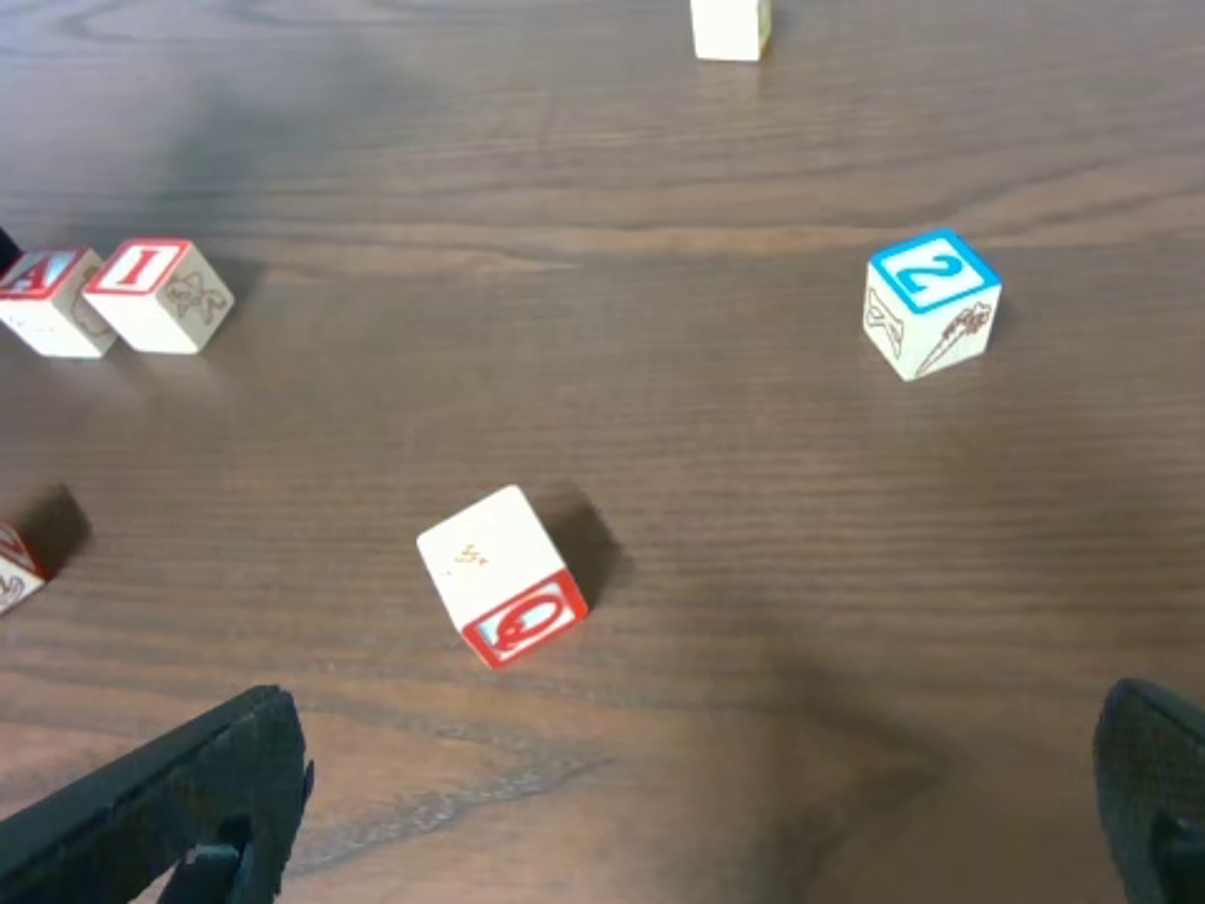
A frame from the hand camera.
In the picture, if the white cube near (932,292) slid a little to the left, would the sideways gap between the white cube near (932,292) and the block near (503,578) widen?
no
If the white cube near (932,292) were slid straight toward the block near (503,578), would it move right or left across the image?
left
